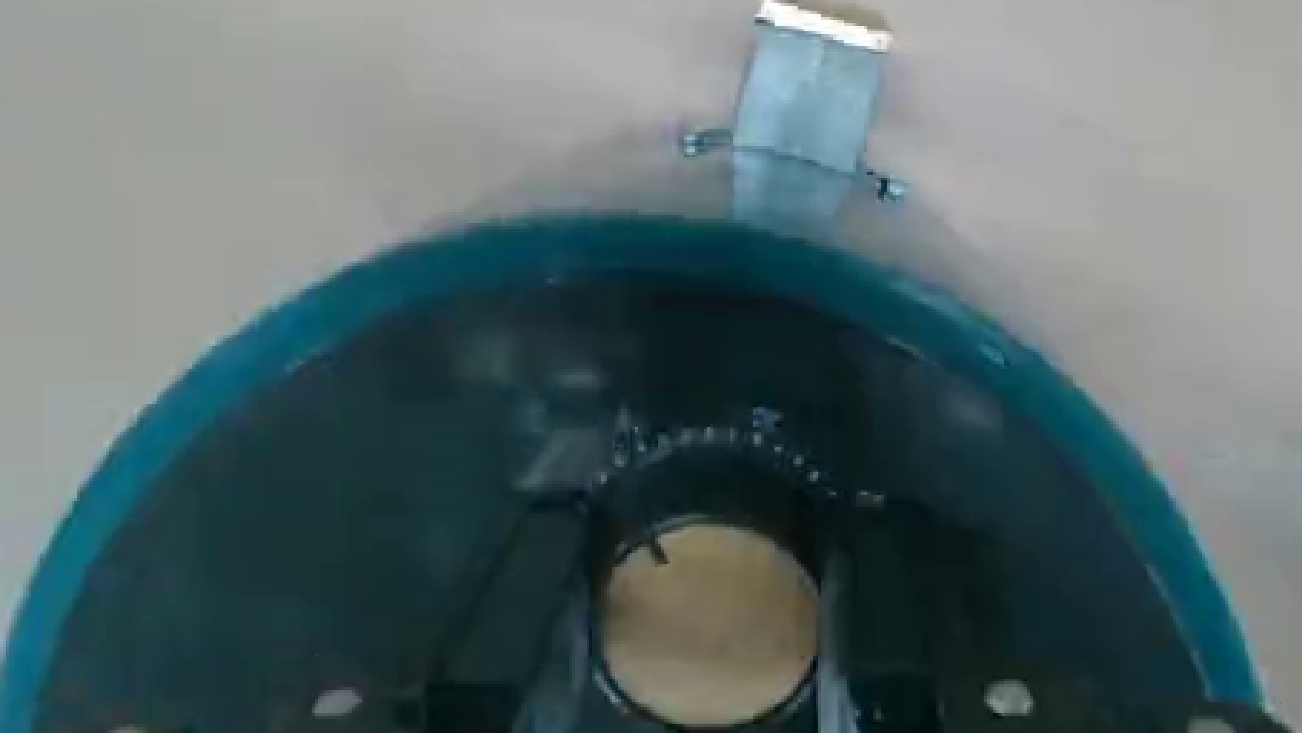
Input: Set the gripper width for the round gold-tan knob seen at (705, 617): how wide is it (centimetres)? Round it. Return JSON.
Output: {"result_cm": 3}
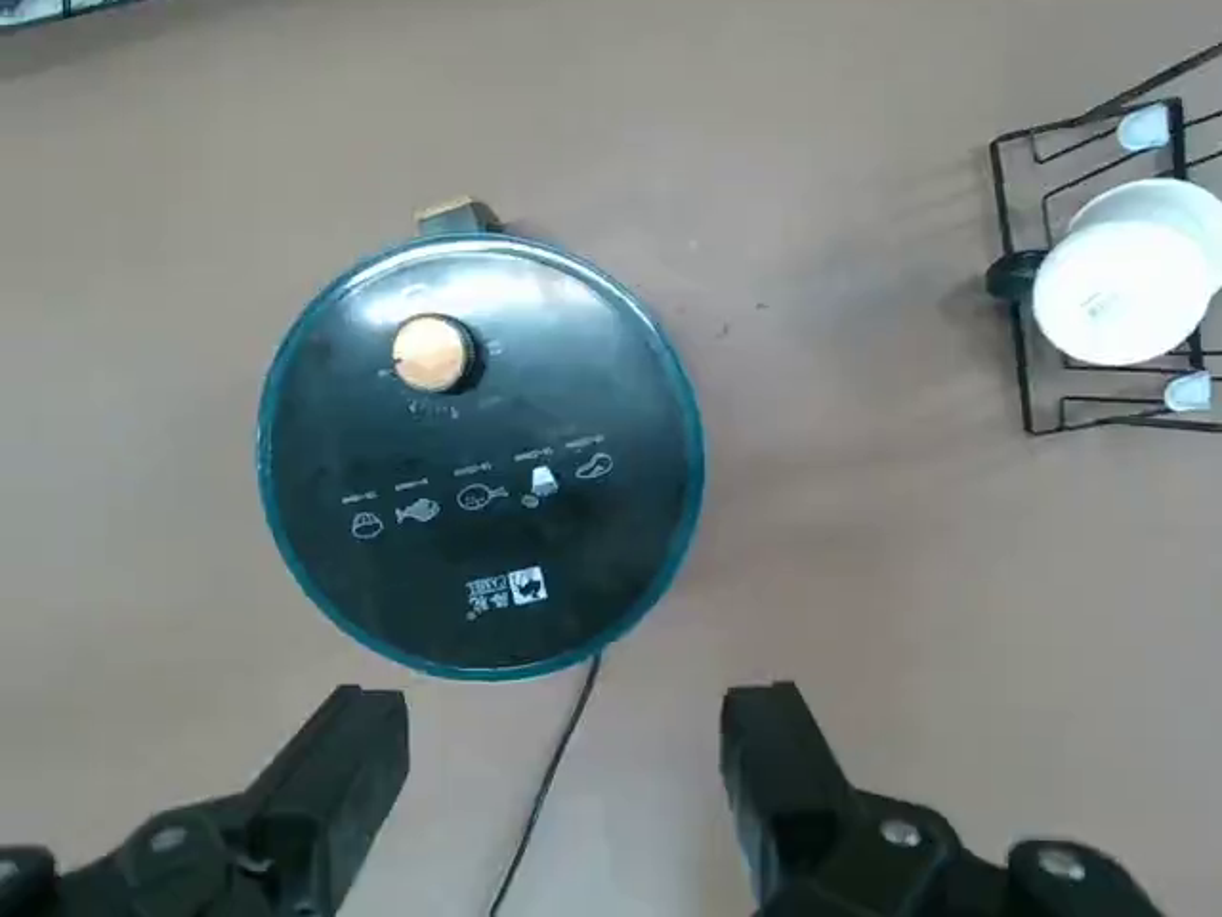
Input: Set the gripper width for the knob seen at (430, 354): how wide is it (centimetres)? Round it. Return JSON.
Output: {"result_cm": 3}
